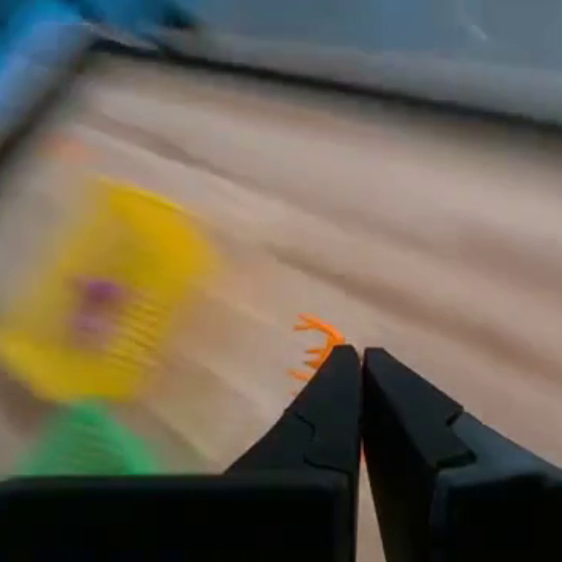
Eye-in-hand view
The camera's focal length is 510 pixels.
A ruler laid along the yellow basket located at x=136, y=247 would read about 16 centimeters.
